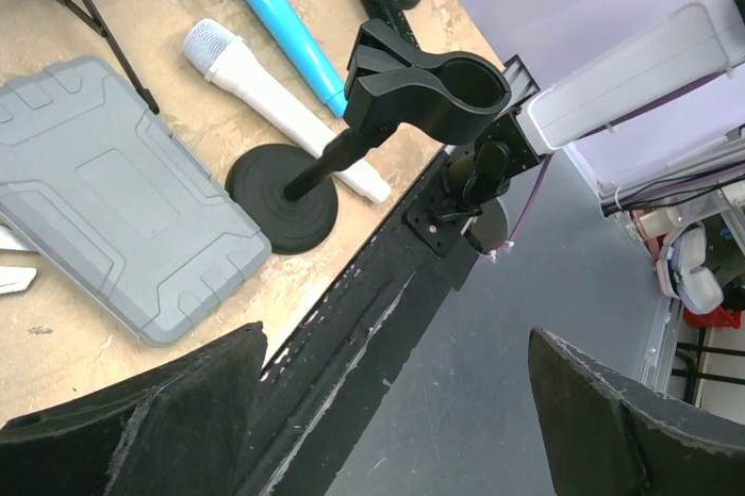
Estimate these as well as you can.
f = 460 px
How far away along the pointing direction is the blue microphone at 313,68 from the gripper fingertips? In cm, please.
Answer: roughly 37.8 cm
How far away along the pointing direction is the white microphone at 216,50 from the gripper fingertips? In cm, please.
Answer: roughly 31.4 cm
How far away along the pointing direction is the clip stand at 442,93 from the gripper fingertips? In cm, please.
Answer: roughly 16.3 cm
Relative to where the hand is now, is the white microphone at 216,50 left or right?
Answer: left
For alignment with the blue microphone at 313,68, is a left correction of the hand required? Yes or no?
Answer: yes
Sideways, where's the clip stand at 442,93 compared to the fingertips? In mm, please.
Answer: 20 mm to the right
